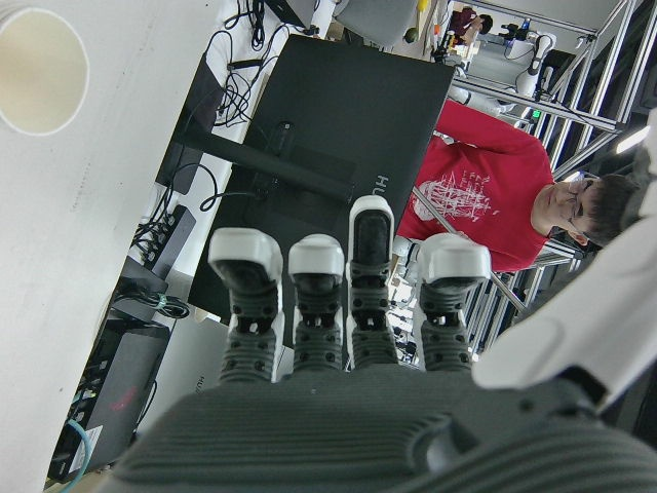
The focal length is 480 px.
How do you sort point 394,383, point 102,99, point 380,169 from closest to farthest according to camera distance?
point 394,383
point 102,99
point 380,169

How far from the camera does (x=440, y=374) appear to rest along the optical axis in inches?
4.45

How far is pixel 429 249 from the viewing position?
16.1cm

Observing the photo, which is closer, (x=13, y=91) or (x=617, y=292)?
(x=617, y=292)

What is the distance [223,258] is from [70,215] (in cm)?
47.9

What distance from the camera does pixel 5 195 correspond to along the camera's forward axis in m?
0.454

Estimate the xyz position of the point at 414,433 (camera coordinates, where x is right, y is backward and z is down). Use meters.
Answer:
(0.016, -0.091, 0.035)

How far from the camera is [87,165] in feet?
1.780

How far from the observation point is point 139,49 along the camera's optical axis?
55.9 cm

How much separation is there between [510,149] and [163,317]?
99.8 centimetres

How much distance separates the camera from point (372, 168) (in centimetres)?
78.9

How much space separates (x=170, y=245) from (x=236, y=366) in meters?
0.788

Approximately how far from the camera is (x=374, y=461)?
0.087 m

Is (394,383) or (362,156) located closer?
(394,383)

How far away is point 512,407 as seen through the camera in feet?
0.297

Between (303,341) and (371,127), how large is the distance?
26.11 inches

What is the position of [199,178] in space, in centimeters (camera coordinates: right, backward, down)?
(-26.1, -95.7, -14.4)

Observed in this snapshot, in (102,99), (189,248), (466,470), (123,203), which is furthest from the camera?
(189,248)

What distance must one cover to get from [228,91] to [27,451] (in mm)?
697

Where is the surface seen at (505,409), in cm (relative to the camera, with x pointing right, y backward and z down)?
(3.4, -9.1, 3.0)

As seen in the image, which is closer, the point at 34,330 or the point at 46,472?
the point at 34,330

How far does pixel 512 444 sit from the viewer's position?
82 millimetres

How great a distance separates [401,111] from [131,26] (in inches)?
16.95
